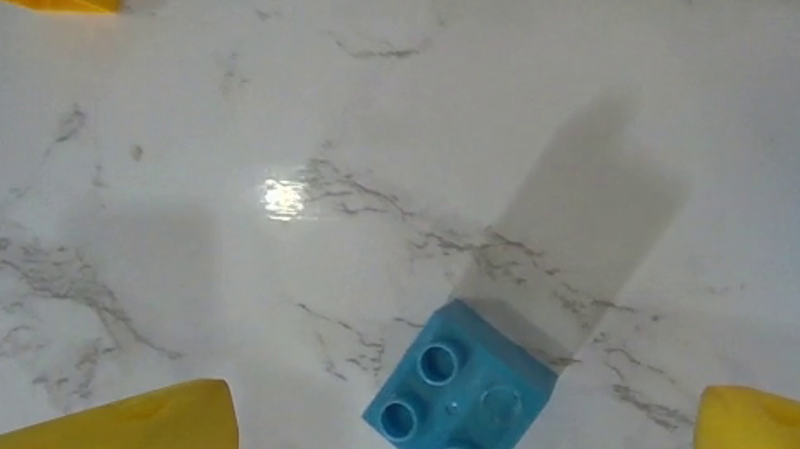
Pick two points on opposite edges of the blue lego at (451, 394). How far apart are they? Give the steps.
Actual span: about 3.1 cm
Edges: (403, 359), (515, 442)
Span in pixels = sqrt((515 - 403)^2 + (442 - 359)^2) = 139 px
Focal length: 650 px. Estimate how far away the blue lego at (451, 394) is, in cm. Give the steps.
Depth = focal length * actual span / span in pixels = 650 * 3.1 / 139 = 14.5 cm
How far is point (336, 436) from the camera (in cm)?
17.1
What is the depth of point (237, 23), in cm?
18.3
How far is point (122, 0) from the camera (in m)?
0.194
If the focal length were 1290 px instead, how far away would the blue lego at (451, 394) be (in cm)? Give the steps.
Depth = focal length * actual span / span in pixels = 1290 * 3.1 / 139 = 28.8 cm
